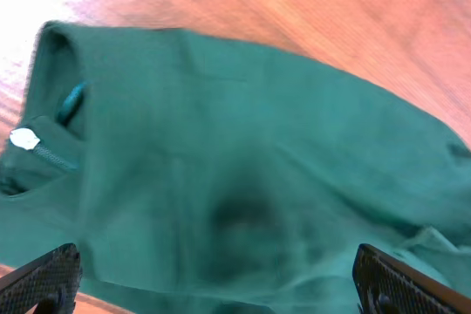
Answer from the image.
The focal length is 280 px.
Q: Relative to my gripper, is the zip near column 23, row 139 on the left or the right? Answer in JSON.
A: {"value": "left"}
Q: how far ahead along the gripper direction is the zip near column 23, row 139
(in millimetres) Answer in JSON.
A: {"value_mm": 69}
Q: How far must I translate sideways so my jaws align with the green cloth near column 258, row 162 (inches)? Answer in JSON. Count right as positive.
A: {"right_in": 1.1}
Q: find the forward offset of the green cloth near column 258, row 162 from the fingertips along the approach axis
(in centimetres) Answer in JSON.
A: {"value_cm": 11.0}
